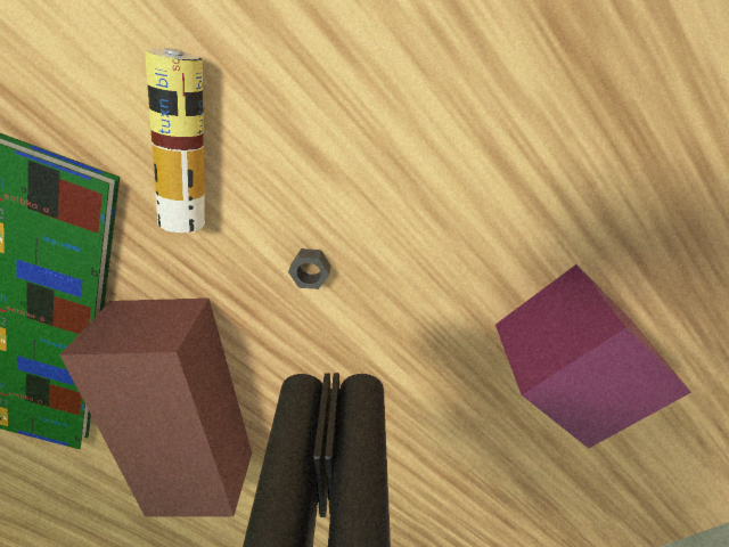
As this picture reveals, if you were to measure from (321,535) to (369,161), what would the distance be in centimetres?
27.5

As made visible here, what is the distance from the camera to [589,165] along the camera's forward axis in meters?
0.18

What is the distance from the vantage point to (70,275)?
0.20 meters

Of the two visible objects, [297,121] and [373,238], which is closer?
[297,121]

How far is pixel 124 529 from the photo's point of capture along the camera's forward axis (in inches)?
12.69

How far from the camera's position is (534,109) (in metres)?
0.17

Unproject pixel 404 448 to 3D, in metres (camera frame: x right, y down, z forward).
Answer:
(0.025, 0.106, 0.268)

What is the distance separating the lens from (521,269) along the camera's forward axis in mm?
203

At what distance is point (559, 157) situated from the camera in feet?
0.58

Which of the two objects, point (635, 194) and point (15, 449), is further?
point (15, 449)

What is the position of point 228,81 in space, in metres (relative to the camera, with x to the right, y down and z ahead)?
(-0.051, -0.072, 0.165)

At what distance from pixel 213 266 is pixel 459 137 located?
0.406 feet

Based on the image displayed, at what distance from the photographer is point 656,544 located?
31.3cm

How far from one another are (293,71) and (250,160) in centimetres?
3.9

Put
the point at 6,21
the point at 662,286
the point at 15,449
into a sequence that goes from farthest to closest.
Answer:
the point at 15,449
the point at 662,286
the point at 6,21

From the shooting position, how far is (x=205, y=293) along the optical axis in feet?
0.70

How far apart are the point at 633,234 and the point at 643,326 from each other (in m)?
0.05
